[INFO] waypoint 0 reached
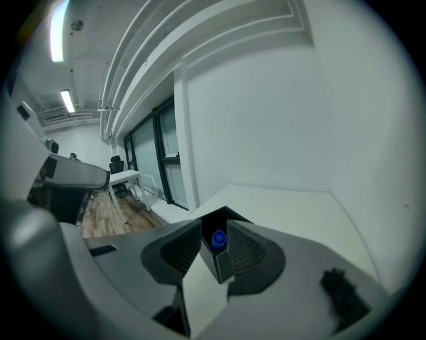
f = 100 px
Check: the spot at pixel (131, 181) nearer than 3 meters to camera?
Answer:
yes
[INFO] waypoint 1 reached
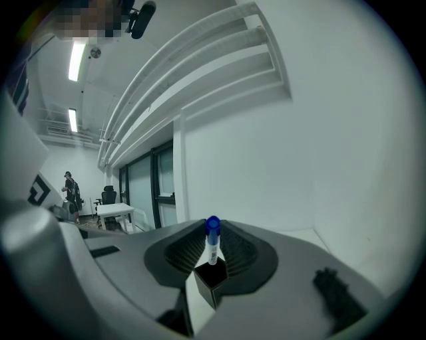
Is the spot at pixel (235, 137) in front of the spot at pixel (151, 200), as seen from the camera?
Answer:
yes
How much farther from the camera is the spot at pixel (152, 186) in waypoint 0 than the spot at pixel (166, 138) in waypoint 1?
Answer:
0.735 meters
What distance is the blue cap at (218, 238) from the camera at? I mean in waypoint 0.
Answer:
roughly 0.133 meters
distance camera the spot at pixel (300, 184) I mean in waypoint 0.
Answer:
roughly 0.433 meters
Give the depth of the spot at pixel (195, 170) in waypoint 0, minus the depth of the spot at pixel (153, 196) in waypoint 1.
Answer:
-0.639 meters
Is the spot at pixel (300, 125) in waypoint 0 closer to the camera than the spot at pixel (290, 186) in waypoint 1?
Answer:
yes
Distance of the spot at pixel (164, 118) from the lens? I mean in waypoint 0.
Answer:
roughly 1.345 meters
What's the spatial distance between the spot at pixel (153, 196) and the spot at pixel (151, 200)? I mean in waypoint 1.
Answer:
roughly 0.082 meters
